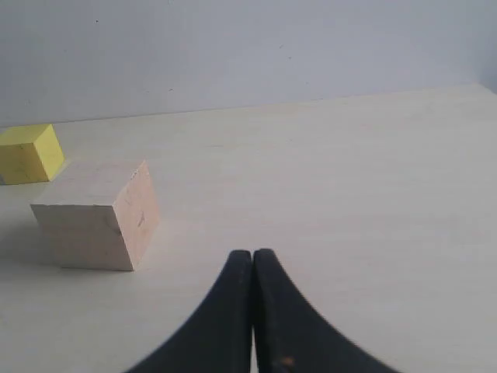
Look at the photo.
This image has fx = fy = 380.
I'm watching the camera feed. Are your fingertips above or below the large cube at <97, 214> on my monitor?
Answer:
below
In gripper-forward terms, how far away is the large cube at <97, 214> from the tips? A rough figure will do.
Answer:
approx. 194 mm
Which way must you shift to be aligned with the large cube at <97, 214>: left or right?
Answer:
left
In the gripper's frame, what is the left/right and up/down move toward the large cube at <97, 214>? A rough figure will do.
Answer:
127 mm to the left, 75 mm down
